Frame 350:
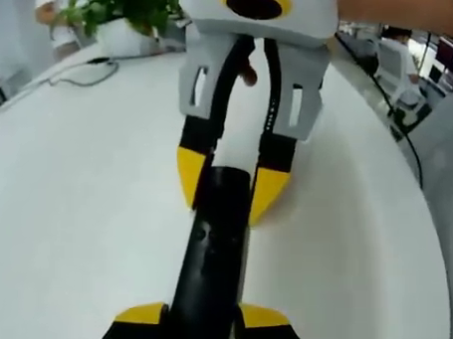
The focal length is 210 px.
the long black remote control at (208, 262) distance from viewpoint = 11.2 cm
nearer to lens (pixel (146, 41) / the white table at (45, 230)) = The white table at (45, 230)
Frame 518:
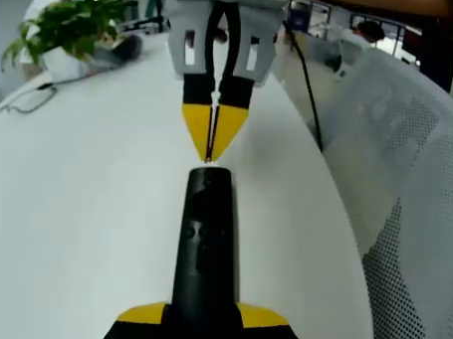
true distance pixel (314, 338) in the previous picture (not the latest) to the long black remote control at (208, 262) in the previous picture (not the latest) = 9.5 cm
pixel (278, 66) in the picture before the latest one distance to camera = 11.2 cm
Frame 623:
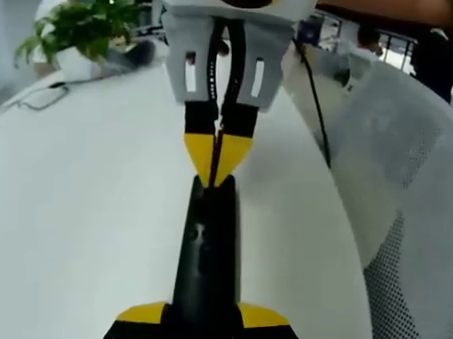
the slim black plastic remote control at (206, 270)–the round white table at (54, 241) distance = 13.6 cm
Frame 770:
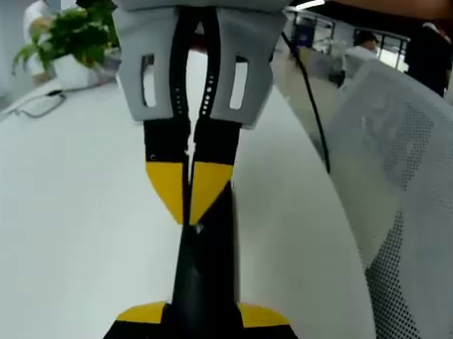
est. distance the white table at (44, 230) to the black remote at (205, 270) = 16.1 cm
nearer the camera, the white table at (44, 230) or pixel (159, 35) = Pixel (159, 35)
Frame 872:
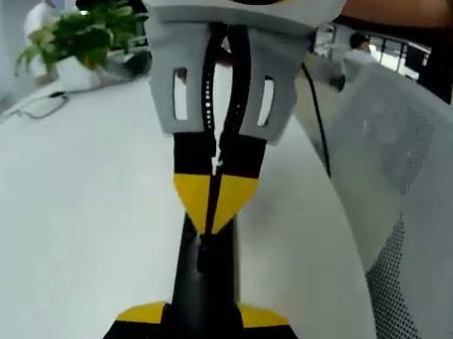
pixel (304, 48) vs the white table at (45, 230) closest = Pixel (304, 48)
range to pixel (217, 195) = 12.7 cm
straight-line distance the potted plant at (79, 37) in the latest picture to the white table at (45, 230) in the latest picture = 51.9 cm
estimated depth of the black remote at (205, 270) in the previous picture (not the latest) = 12.1 cm
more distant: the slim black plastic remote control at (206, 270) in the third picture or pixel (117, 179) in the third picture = Pixel (117, 179) in the third picture
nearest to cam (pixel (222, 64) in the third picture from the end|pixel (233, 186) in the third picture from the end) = Pixel (233, 186) in the third picture from the end
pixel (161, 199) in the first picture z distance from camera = 17.2 cm
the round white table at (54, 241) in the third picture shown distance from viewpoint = 12.9 cm
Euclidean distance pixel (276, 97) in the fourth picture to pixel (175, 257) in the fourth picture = 37.6 cm
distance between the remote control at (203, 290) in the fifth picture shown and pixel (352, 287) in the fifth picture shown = 11.7 cm
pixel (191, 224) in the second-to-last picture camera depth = 13.0 cm
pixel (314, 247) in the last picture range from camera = 15.4 cm
